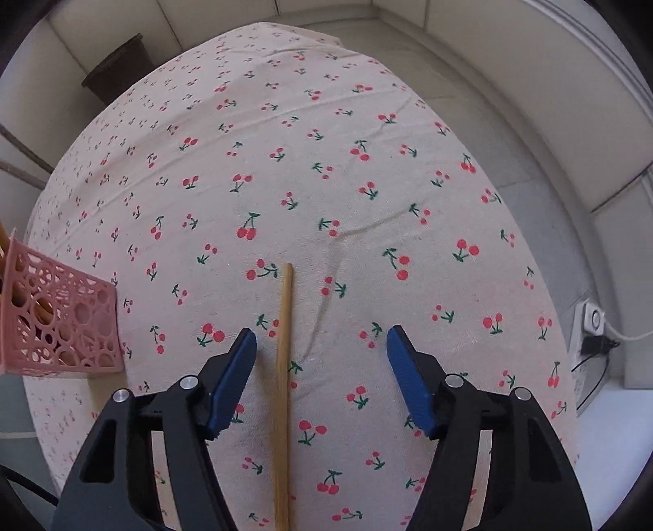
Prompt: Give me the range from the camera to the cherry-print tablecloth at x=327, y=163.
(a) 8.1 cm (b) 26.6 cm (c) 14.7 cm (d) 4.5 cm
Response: (c)

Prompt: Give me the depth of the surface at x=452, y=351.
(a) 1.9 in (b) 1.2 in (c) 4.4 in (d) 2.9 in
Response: (c)

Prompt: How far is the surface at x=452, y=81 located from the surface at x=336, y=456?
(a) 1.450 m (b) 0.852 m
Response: (b)

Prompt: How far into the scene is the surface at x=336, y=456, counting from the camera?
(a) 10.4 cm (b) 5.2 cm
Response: (a)

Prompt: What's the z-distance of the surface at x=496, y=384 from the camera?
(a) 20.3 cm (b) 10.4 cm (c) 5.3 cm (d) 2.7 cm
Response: (b)

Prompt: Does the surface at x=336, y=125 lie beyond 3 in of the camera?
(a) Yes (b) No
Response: (a)

